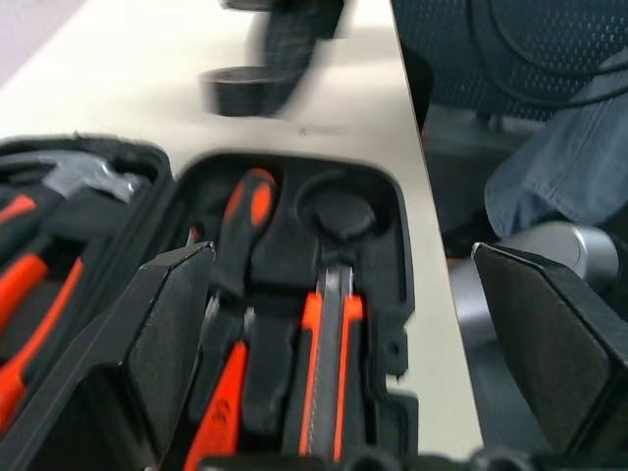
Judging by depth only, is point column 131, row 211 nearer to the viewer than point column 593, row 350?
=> no
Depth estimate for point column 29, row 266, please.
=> That's 206 millimeters.
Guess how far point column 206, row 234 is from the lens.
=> 231 millimeters from the camera.
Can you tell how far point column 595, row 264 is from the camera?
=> Around 354 millimeters.
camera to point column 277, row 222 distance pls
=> Close to 229 millimeters.
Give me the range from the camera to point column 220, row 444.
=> 155 millimeters, roughly.
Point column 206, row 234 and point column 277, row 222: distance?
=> Just about 43 millimeters.
